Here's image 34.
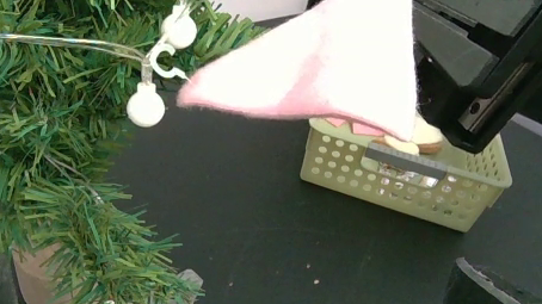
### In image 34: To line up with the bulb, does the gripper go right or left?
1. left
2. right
1

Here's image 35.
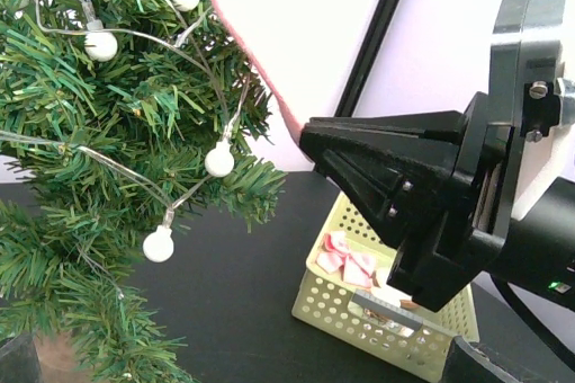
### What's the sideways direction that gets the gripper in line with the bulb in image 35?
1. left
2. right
1

